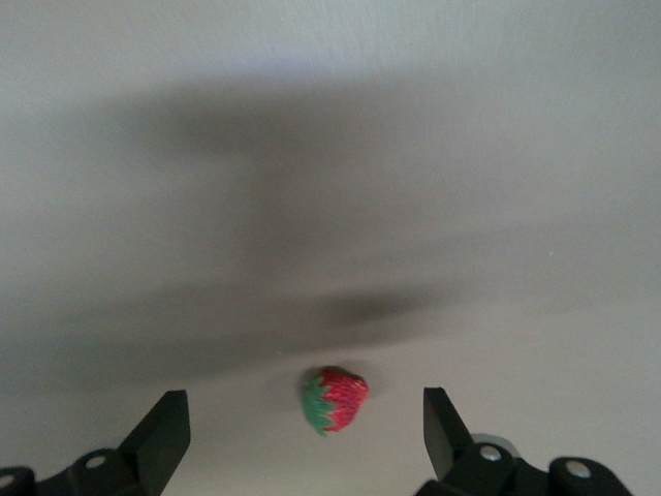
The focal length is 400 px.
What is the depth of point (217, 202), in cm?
17.9
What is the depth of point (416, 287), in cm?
20.0
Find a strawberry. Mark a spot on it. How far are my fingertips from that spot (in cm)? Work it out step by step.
Where the fingertips would meet: at (306, 395), depth: about 16.4 cm
Strawberry: at (336, 393), depth: about 20.8 cm
Ahead = object depth - fingertip depth = 20.8 - 16.4 = 4.4 cm
Right of the fingertips: about 1.2 cm
Down from the fingertips: about 1.5 cm
Distance = sqrt(ahead^2 + right^2 + down^2) = sqrt(4.4^2 + 1.2^2 + 1.5^2) = 4.8 cm
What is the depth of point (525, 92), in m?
0.162
